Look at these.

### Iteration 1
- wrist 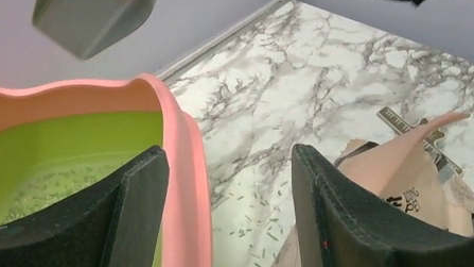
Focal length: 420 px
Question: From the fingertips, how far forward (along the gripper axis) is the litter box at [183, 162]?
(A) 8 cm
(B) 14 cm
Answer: B

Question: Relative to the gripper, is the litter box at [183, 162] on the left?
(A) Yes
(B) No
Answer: A


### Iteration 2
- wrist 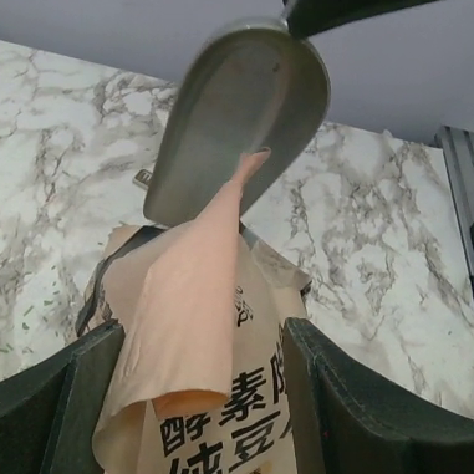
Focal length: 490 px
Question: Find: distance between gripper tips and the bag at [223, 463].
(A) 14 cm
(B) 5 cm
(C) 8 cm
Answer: C


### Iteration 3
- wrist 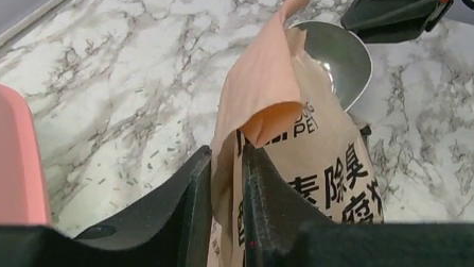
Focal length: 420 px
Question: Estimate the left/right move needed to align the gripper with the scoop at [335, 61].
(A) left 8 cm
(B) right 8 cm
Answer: B

